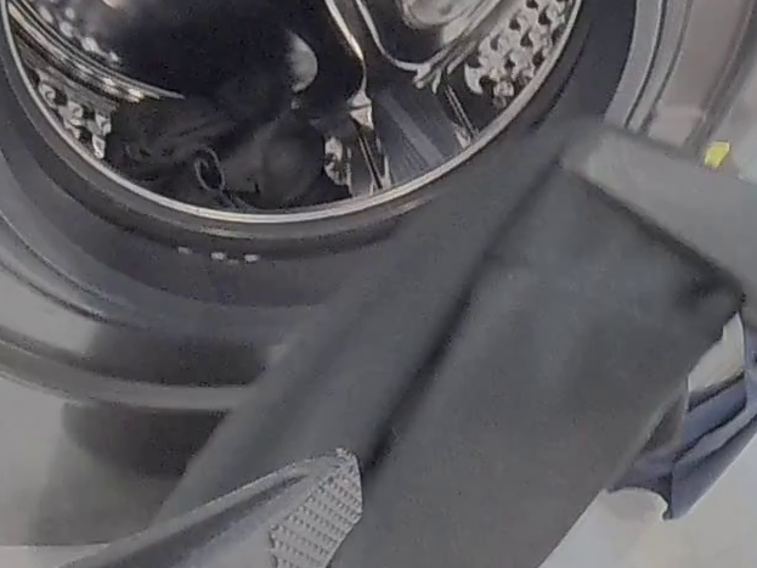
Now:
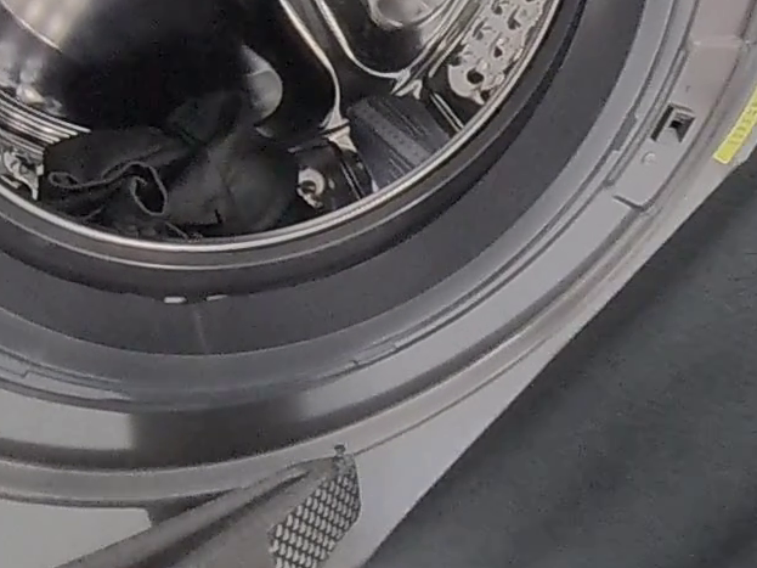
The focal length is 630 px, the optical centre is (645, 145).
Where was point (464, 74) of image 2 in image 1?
[478, 78]
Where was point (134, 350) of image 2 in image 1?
[186, 297]
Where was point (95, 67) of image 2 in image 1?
[155, 31]
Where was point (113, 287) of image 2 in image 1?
[172, 243]
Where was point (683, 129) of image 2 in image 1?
hidden
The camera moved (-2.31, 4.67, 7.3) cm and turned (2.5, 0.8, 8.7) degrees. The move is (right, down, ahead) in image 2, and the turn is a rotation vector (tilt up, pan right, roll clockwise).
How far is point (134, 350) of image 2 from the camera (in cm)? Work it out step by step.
Match in image 1: (186, 297)
Lens distortion: too large to triangulate
Depth ≈ 19.5 cm
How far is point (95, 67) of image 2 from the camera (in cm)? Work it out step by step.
Match in image 1: (155, 31)
Lens distortion: too large to triangulate
Depth ≈ 36.7 cm
